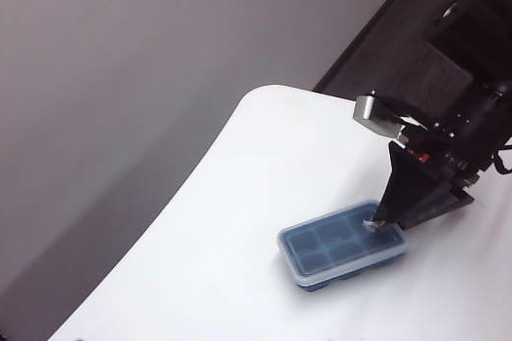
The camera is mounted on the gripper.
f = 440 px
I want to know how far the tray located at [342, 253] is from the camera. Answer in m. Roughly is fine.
0.43
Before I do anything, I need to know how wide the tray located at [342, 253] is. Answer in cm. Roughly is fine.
6
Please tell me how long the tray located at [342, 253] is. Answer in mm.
102
